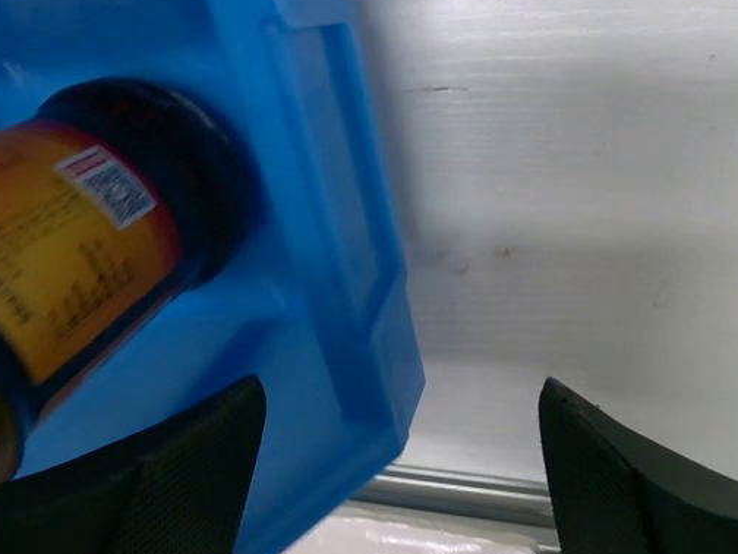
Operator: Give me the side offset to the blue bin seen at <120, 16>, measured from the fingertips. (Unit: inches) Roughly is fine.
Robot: 3 inches to the left, more or less.
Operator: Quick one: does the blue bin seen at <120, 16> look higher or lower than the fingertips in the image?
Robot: In the image, the blue bin seen at <120, 16> appears higher than the fingertips.
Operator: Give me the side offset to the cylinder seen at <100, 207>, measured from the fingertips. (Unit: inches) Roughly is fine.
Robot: 3 inches to the left, more or less.
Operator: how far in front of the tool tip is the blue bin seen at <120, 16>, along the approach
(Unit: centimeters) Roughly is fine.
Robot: Approx. 9 centimeters.
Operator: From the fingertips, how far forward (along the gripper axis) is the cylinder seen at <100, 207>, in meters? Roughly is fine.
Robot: Still 0.02 meters.
